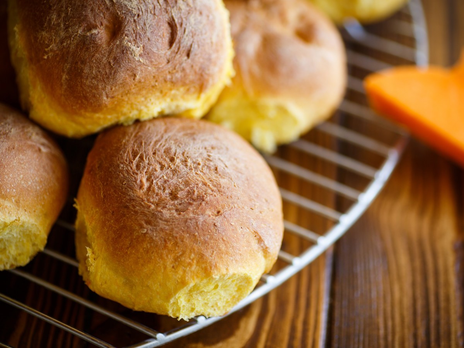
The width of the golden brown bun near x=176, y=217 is 8.0 cm.
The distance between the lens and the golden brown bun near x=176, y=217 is 26.8 cm.
